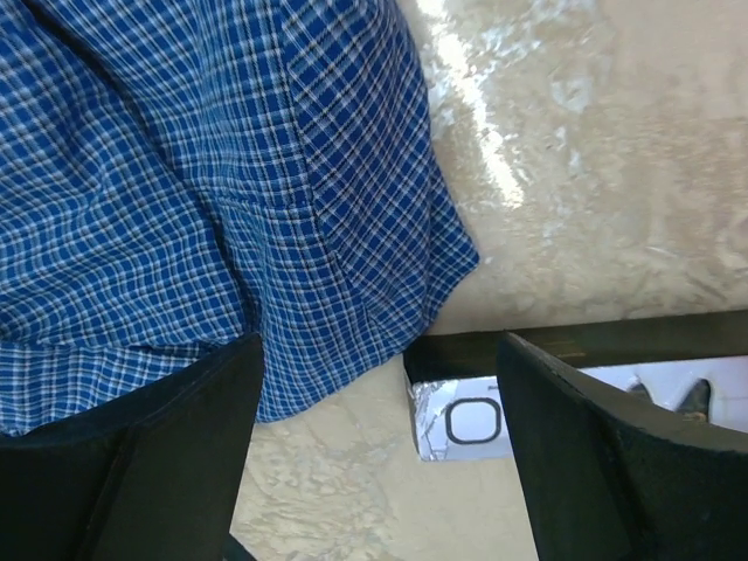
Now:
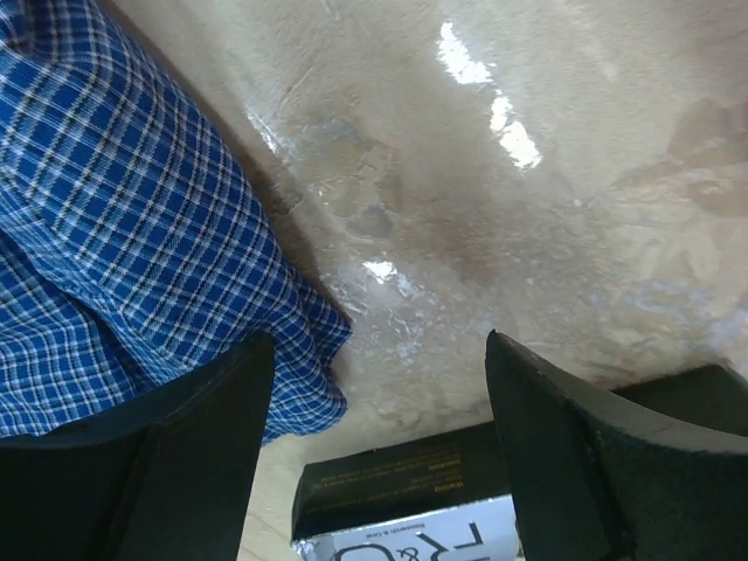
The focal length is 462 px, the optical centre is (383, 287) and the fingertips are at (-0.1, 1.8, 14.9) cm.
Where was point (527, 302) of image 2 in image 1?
[667, 206]
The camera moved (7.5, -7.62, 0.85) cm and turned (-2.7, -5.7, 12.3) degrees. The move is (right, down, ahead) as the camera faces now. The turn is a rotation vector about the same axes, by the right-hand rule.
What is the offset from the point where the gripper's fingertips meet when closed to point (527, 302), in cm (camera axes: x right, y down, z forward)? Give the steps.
Same point in image 1: (667, 206)
Lens distortion: small
Without the rotation = (667, 206) rotated by (2.7, 5.7, -12.3) degrees = (710, 108)
Shift in y = 108 - 302 = -194 px
Pixels from centre = 108 - 287 = -179 px
Depth = (focal length * move down - pixels from centre * move ahead) / shift = (462 * (-7.62) - (-179) * 0.85) / (-194) = (-3520.44 - (-152.15)) / (-194) = -3368.29 / (-194) = 17.4 cm
Right of the camera = (x - centre x) * depth / focal length = (527 - 383) * 17.4 / 462 = 5.4 cm
Down from the camera = (y - centre y) * depth / focal length = (302 - 287) * 17.4 / 462 = 0.6 cm
Offset = (right, down, depth) - fingertips = (5.4, 0.6, 17.4) - (-0.1, 1.8, 14.9) = (5.5, -1.2, 2.5) cm
Between the fingers? no
